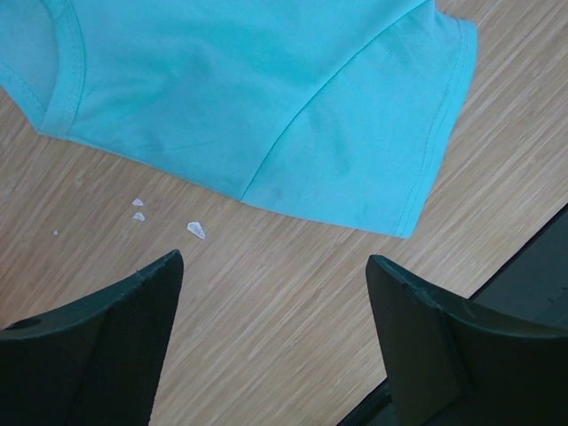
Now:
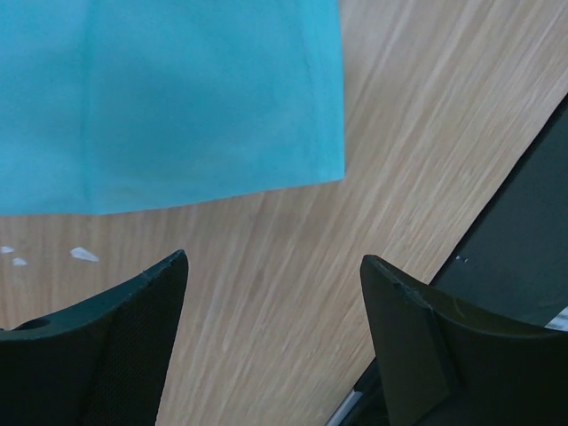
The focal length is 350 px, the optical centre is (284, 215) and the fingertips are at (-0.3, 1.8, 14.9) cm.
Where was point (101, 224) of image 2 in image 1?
[228, 210]
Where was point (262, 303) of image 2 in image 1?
[304, 320]
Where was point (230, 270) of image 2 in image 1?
[298, 282]
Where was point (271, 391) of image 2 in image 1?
[262, 416]
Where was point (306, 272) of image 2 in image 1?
[350, 302]
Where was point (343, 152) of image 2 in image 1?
[414, 220]
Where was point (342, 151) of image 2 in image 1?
[416, 218]
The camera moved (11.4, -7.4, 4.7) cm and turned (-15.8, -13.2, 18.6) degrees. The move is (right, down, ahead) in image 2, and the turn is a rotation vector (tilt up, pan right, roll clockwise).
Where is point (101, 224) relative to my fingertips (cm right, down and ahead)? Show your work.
In image 1: (228, 210)
Lens distortion: small
Without the rotation = (228, 210) rotated by (15.8, 13.2, -18.6) degrees = (293, 118)
Disparity in x = 293 - 101 = 192 px
Pixels from centre = 293 - 284 = 9 px
Depth = (focal length × move right - pixels from centre × move ahead) / disparity = (350 × 11.4 - 9 × 4.7) / 192 = (3990 - 42.3) / 192 = 3947.7 / 192 = 20.6 cm
Right of the camera = (x - centre x) × depth / focal length = (101 - 284) × 20.6 / 350 = -10.8 cm
Down from the camera = (y - centre y) × depth / focal length = (224 - 215) × 20.6 / 350 = 0.5 cm
Offset = (right, down, depth) - fingertips = (-10.8, 0.5, 20.6) - (-0.3, 1.8, 14.9) = (-10.5, -1.3, 5.7) cm
If I closed now, would that point be between the fingertips? no
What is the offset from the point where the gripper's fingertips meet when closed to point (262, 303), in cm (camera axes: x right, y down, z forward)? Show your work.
In image 1: (304, 320)
Lens distortion: small
Without the rotation = (304, 320) rotated by (15.8, 13.2, -18.6) degrees = (402, 199)
Disparity in x = 402 - 262 = 140 px
Pixels from centre = 402 - 284 = 118 px
Depth = (focal length × move right - pixels from centre × move ahead) / disparity = (350 × 11.4 - 118 × 4.7) / 140 = (3990 - 554.6) / 140 = 3435.4 / 140 = 24.5 cm
Right of the camera = (x - centre x) × depth / focal length = (262 - 284) × 24.5 / 350 = -1.5 cm
Down from the camera = (y - centre y) × depth / focal length = (303 - 215) × 24.5 / 350 = 6.2 cm
Offset = (right, down, depth) - fingertips = (-1.5, 6.2, 24.5) - (-0.3, 1.8, 14.9) = (-1.2, 4.4, 9.6) cm
If I closed now, would that point be between the fingertips? no
